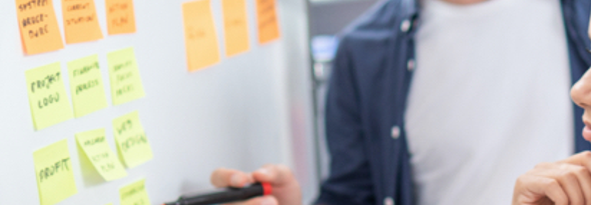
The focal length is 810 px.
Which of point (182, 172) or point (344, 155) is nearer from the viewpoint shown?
point (182, 172)

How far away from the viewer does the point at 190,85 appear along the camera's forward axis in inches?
46.1

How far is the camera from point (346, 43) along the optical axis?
159cm

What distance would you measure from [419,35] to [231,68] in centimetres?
42

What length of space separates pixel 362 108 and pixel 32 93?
2.53 ft

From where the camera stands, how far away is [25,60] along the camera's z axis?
87 centimetres

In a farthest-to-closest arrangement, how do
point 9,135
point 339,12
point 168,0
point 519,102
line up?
point 339,12 > point 519,102 > point 168,0 > point 9,135

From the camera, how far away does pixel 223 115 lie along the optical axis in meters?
1.26

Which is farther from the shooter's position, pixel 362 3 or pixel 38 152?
pixel 362 3

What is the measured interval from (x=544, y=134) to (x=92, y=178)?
0.78m

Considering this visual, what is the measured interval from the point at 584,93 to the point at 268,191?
527mm

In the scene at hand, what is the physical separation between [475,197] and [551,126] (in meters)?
0.19

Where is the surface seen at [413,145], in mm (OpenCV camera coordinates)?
(219, 80, 1493)

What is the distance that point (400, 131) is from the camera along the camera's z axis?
1.48 m

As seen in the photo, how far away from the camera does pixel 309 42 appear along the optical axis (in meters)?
1.53

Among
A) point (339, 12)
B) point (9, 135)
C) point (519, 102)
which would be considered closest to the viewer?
point (9, 135)

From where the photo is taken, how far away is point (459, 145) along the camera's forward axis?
144cm

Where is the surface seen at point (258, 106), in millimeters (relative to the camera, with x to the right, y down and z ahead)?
(-56, 7, 1374)

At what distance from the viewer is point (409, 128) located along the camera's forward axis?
1.50 m

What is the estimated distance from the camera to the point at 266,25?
139 centimetres

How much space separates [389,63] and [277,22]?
24 cm

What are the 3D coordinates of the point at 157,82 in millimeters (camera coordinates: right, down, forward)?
(-171, -26, 1097)

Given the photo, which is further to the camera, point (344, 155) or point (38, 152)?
point (344, 155)
